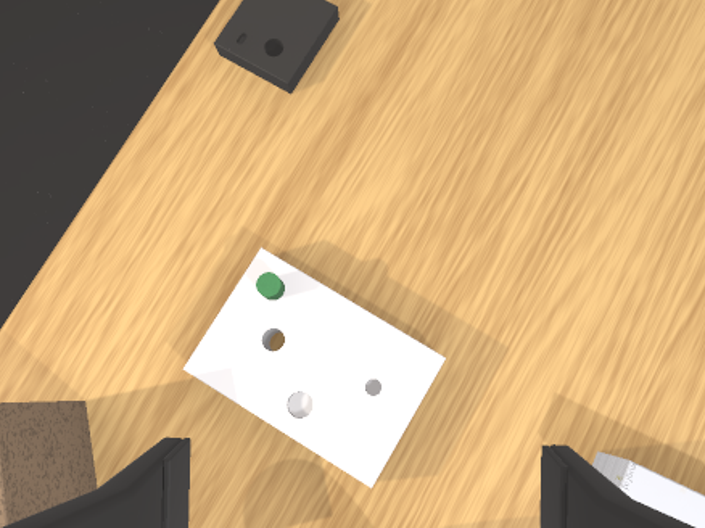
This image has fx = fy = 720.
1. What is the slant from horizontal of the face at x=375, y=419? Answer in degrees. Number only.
0
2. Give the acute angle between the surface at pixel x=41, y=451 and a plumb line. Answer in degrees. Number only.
0
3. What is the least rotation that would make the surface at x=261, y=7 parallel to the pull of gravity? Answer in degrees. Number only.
90
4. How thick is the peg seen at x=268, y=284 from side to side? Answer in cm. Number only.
1.5
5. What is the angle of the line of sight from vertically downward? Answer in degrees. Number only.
10
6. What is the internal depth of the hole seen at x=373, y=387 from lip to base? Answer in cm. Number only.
1.1
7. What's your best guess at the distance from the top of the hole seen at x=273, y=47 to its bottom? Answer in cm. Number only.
1.1
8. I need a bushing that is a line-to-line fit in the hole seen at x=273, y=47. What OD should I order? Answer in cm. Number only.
1.4
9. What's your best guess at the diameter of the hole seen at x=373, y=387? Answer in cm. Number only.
1.0
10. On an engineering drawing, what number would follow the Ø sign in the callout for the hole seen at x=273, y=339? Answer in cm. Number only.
1.4
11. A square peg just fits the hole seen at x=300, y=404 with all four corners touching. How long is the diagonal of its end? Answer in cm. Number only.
1.6
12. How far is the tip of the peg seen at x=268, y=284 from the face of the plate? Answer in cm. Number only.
1.8
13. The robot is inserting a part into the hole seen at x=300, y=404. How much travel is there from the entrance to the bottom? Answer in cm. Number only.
0.6
